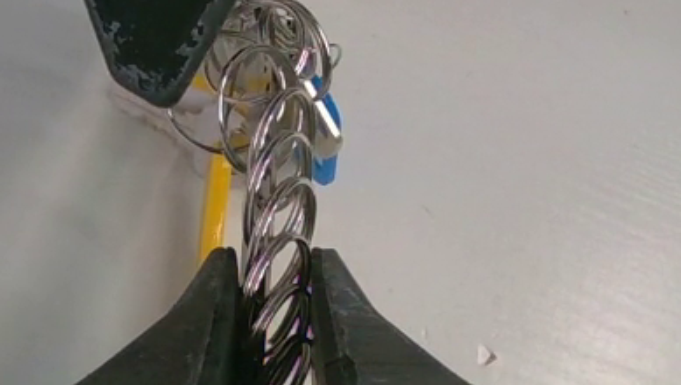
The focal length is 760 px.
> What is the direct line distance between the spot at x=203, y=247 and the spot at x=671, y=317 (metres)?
0.139 metres
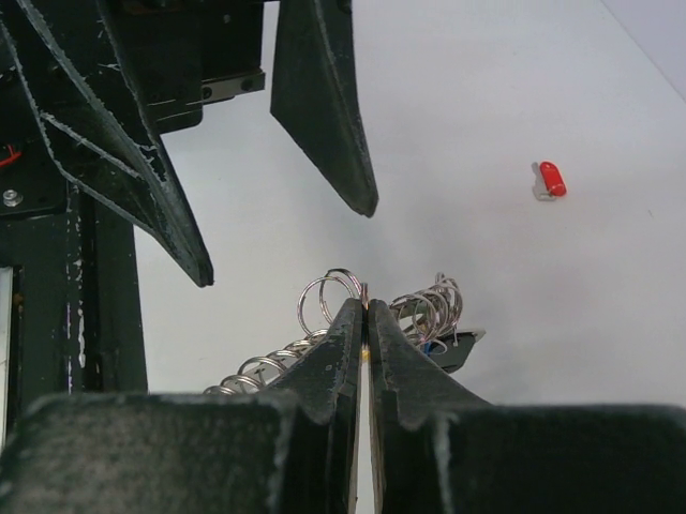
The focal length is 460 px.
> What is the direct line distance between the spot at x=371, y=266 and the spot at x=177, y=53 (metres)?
0.265 metres
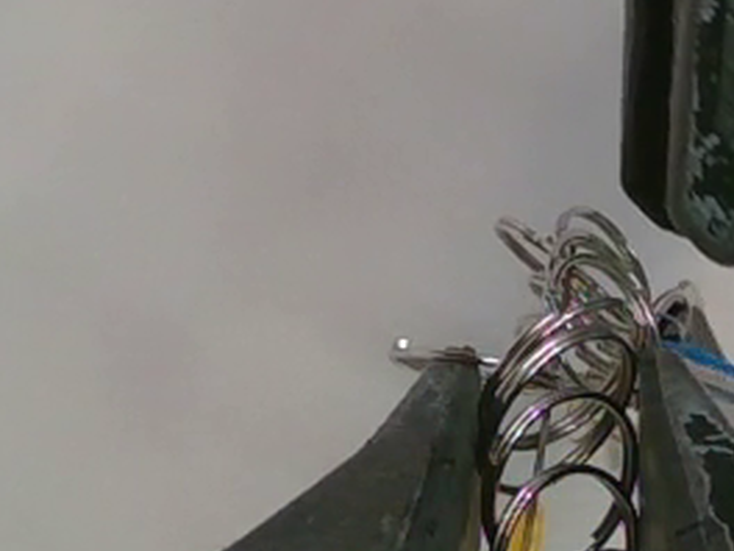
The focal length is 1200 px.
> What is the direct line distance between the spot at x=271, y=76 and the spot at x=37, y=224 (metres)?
0.106 metres
